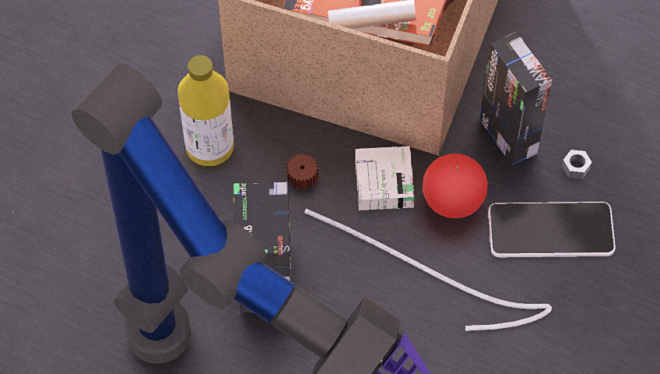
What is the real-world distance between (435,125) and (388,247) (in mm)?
168

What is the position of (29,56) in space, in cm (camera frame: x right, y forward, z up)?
(-41.1, 234.8, 17.8)

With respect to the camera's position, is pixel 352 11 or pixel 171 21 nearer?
pixel 352 11

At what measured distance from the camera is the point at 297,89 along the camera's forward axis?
2254 millimetres

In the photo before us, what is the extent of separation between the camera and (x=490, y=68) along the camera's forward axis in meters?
2.177

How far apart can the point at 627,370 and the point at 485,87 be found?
405 mm

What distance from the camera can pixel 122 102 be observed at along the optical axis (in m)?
1.649

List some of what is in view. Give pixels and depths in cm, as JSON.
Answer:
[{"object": "bottle", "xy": [205, 114], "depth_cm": 215.0}, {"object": "gear", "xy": [302, 171], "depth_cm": 222.9}]

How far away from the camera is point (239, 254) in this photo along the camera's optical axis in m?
1.696

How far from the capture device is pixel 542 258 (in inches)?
86.33

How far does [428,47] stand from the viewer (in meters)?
2.351

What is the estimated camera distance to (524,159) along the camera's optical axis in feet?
7.422

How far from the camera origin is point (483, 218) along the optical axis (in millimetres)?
2221

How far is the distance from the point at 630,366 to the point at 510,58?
0.407 metres

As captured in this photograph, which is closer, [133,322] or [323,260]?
[133,322]

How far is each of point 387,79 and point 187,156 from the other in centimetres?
29.8

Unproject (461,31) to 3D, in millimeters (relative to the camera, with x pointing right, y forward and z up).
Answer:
(162, 2114, 191)

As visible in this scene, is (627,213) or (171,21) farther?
(171,21)
